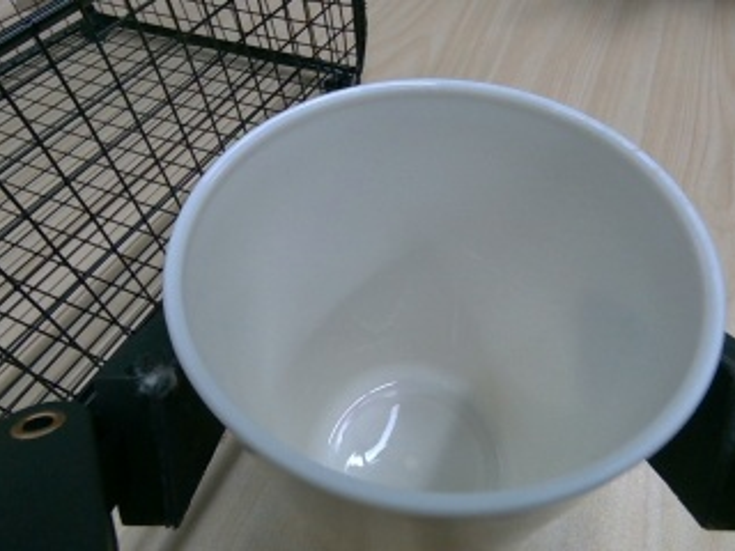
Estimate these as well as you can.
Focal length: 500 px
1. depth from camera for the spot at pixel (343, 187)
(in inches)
3.4 in
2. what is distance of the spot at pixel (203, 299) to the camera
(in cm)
6.7 cm
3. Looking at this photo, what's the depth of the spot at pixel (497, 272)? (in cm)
9.6 cm
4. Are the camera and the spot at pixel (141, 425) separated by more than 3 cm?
yes
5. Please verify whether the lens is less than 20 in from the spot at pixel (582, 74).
yes
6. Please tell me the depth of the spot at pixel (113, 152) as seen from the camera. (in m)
0.244 m
